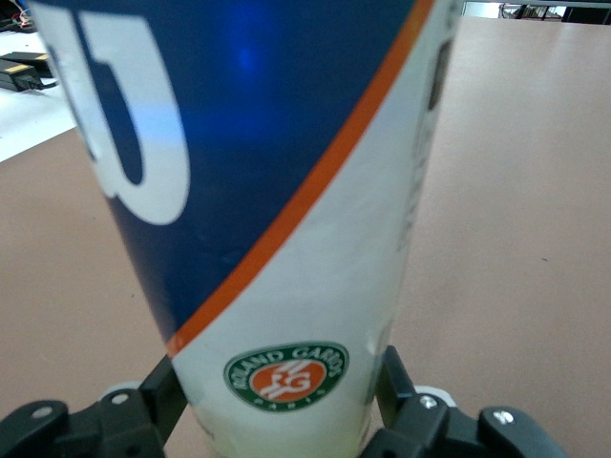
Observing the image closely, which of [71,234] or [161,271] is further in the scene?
[71,234]

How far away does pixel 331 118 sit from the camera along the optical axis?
0.061 meters

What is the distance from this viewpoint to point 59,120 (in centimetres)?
52.8

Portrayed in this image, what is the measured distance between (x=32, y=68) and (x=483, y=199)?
2.531 ft

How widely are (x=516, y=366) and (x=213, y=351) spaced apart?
0.689ft

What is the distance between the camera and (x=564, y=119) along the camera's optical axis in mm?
495

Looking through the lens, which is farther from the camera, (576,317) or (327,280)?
(576,317)

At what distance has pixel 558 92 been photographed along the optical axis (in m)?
0.571

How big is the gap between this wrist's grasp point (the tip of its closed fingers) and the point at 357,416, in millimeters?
44

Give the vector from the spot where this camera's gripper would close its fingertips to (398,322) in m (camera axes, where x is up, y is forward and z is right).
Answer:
(0.001, 0.091, 0.073)

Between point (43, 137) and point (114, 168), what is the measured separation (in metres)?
0.534

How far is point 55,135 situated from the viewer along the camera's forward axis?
48.2 cm

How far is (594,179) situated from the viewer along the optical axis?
0.384 m

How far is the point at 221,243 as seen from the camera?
0.072m

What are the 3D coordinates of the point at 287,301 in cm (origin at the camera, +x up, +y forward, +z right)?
(-1.5, 8.2, -0.5)

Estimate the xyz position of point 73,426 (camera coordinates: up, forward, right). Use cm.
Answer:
(-5.5, 10.4, -6.6)

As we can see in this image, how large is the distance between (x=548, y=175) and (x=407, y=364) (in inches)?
11.45

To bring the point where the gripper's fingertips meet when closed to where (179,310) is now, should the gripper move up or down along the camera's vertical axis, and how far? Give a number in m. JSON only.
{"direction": "up", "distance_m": 0.044}

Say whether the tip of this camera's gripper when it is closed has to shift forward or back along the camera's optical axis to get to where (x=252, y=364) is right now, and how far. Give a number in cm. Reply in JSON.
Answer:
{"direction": "back", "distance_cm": 6.9}

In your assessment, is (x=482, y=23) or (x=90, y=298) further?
(x=482, y=23)

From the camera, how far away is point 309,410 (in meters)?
0.109

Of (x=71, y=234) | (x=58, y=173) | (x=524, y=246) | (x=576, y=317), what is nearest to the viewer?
(x=576, y=317)

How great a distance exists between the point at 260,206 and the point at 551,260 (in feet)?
1.014

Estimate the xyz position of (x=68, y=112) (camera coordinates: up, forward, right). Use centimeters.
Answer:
(18.2, 55.2, -36.2)

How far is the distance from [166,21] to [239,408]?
0.325 ft

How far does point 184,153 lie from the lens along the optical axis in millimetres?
63

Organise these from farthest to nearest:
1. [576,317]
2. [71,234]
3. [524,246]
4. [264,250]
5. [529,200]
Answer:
[529,200] → [71,234] → [524,246] → [576,317] → [264,250]
